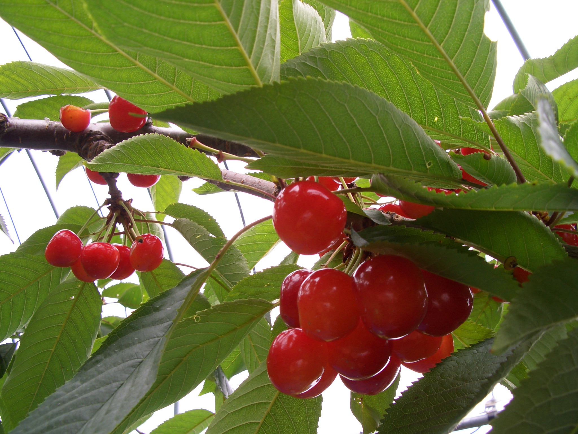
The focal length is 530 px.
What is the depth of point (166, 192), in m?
0.428
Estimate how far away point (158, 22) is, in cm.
13.0
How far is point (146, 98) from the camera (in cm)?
17.0
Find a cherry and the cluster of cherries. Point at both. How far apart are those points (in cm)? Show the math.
Cherry: at (391, 295), depth ≈ 14.3 cm
Cluster of cherries: at (103, 256), depth ≈ 29.1 cm
Gap across the image ≈ 12.9 cm
Depth gap = 29.1 - 14.3 = 14.8 cm
Straight-line distance = √(gap across the image² + depth gap²) = √(12.9² + 14.8²) = 19.6 cm
